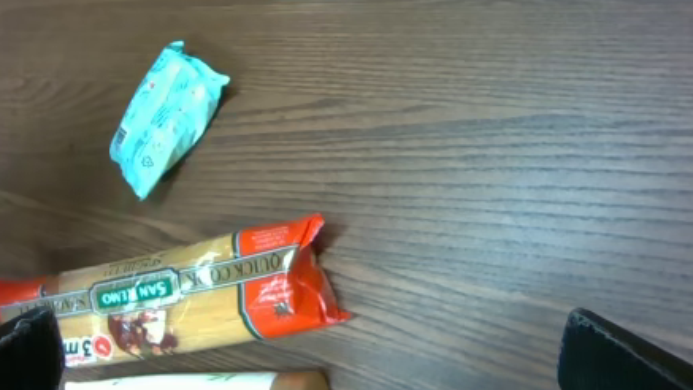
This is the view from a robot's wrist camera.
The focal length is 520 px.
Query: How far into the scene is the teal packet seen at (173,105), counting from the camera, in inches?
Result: 17.2 inches.
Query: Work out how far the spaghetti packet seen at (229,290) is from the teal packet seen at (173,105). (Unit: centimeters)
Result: 16.7 centimeters.
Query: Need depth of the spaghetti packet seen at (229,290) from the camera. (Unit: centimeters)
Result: 35.7 centimeters.
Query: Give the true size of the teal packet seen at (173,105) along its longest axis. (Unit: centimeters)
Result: 12.2 centimeters.
